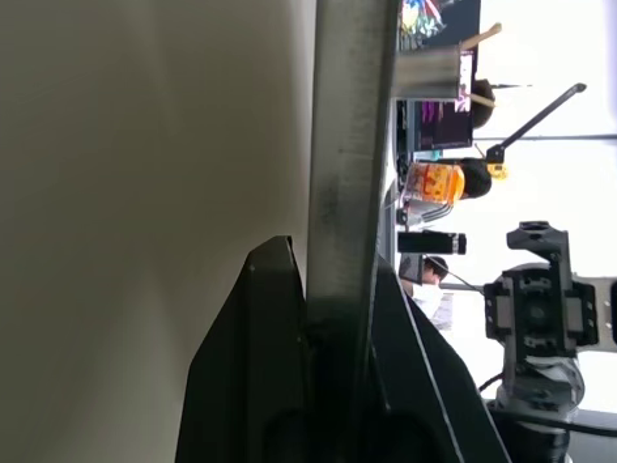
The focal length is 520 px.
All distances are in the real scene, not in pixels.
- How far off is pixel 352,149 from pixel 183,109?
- around 2.4 inches
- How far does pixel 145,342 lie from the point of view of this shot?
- around 3.9 inches
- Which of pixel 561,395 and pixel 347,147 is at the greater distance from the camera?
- pixel 561,395
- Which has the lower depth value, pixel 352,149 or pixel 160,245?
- pixel 352,149
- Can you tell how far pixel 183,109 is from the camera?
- around 4.3 inches
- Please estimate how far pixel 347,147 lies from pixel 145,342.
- around 2.4 inches
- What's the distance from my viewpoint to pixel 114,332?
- around 3.6 inches
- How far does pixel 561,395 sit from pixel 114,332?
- around 14.3 inches
